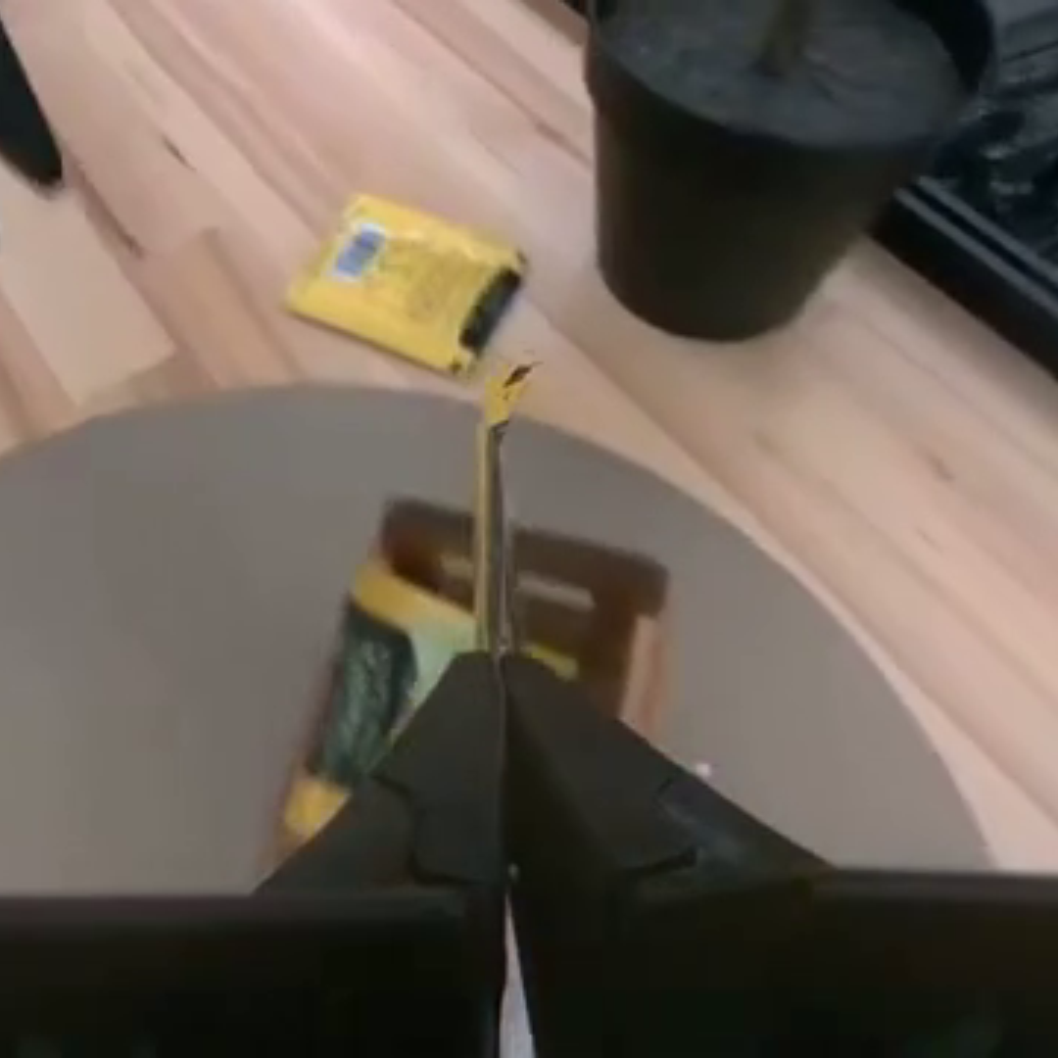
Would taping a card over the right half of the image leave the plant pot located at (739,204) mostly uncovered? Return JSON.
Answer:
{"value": "no"}
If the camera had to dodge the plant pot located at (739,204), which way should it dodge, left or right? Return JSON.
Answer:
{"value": "left"}
